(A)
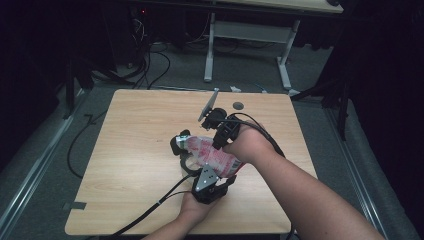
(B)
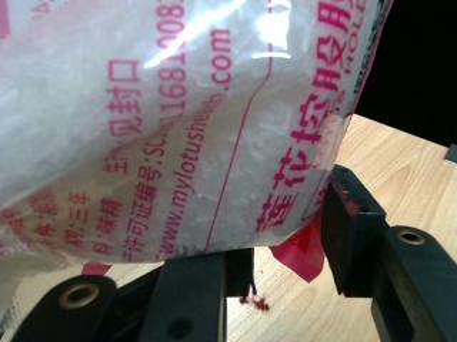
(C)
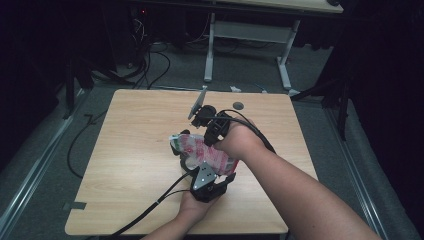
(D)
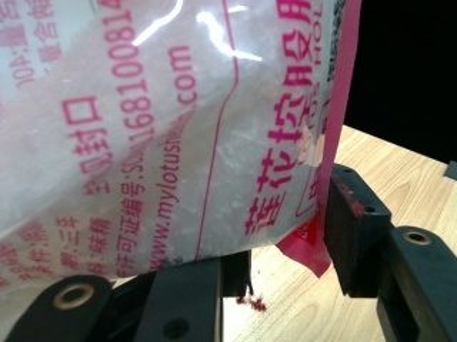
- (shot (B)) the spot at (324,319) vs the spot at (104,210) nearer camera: The spot at (104,210)
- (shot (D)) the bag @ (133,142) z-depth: 5 cm
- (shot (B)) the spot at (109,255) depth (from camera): 7 cm
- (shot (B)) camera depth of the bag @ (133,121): 5 cm
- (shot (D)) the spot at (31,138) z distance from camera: 5 cm
